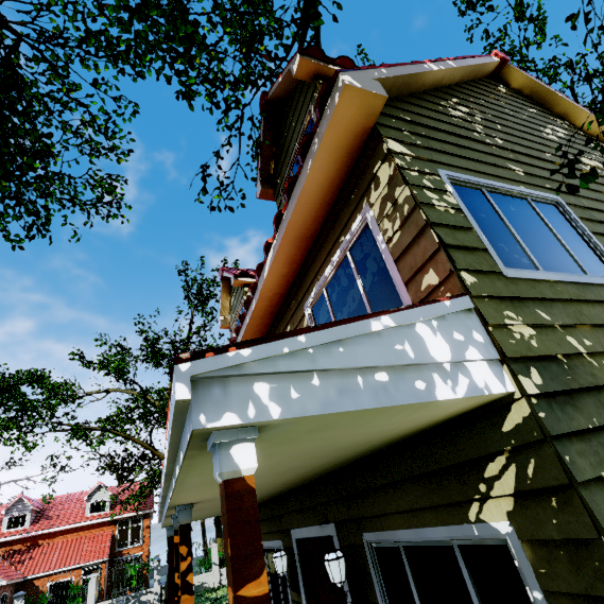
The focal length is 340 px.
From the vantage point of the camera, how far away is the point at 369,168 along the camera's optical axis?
12.2 feet

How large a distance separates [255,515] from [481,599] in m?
2.18

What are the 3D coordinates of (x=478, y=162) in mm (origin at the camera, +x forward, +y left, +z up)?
(4064, -2057, 1616)

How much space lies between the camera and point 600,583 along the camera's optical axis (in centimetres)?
169

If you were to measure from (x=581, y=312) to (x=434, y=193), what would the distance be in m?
1.60

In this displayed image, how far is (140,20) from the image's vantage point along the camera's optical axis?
5372 millimetres

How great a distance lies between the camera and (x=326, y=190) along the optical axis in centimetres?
424

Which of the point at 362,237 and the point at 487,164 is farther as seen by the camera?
the point at 487,164

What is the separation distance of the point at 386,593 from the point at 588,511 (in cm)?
243

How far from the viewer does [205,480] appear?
2600mm

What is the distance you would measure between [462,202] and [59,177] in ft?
45.2

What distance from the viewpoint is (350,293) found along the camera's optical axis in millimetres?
4088

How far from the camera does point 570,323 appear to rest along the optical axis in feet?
8.94

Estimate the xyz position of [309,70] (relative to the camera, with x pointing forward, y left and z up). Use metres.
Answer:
(5.01, -0.10, 3.31)

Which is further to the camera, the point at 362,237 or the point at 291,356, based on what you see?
the point at 362,237

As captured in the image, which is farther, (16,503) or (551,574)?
(16,503)

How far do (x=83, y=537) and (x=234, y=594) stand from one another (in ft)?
126

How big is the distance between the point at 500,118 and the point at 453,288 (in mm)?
4400

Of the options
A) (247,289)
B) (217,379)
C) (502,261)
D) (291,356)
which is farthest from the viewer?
(247,289)

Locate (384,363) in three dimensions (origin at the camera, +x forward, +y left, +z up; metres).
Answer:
(1.87, -0.46, -0.34)

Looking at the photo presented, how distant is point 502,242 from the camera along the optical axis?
325 centimetres

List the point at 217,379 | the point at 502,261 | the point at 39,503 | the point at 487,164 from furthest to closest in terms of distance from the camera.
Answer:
the point at 39,503
the point at 487,164
the point at 502,261
the point at 217,379

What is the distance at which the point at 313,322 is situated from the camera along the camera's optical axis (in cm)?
495
